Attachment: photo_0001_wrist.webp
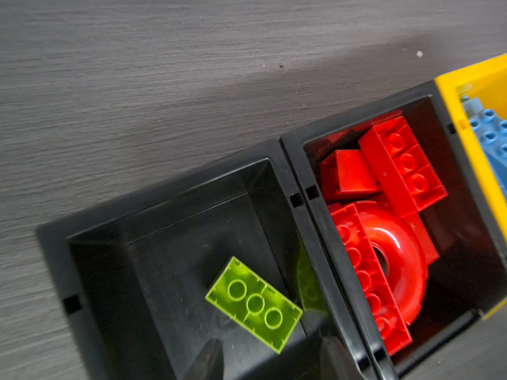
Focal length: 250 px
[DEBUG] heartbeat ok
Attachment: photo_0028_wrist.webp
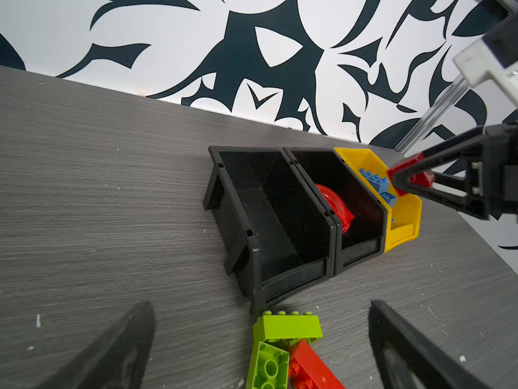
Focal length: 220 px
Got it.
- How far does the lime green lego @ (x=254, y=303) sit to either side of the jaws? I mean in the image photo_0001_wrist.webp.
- left 0.9 centimeters
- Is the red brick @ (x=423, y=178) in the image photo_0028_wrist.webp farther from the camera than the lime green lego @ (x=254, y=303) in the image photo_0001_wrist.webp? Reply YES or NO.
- YES
